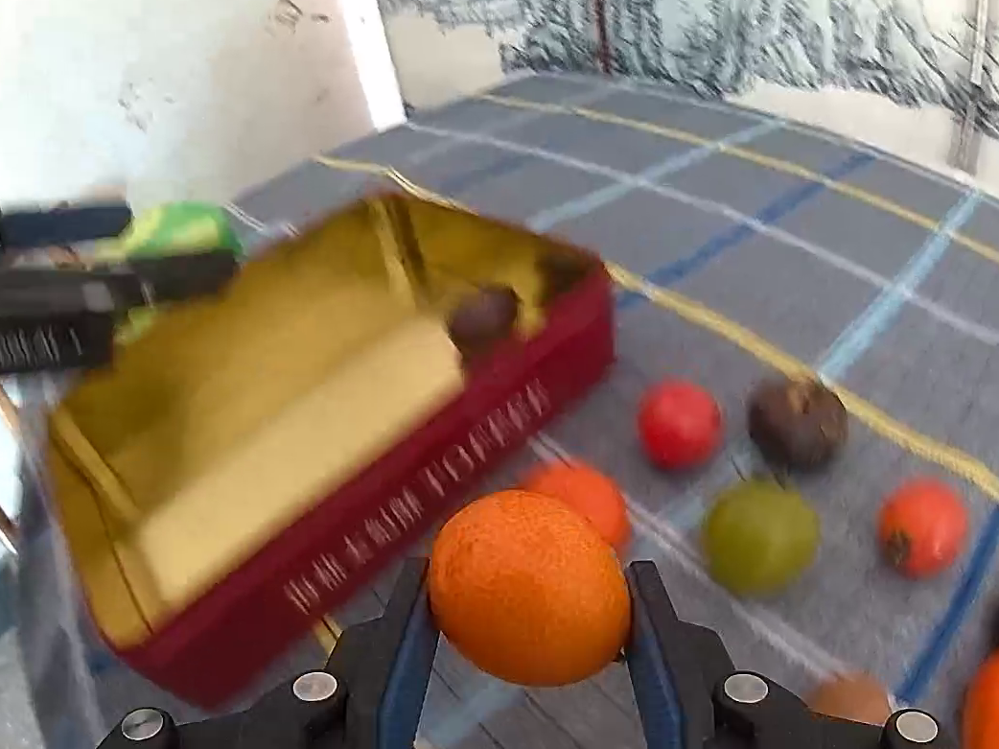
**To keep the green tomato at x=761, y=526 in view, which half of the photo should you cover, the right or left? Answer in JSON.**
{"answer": "left"}

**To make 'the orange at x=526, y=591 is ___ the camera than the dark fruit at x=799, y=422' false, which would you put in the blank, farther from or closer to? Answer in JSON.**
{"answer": "farther from"}

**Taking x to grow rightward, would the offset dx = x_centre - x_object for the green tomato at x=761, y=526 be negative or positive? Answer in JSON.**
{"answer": "negative"}

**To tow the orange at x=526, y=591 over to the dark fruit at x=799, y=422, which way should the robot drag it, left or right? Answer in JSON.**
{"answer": "right"}

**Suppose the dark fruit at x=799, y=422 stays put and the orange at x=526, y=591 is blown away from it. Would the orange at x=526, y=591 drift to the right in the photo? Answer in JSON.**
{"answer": "no"}

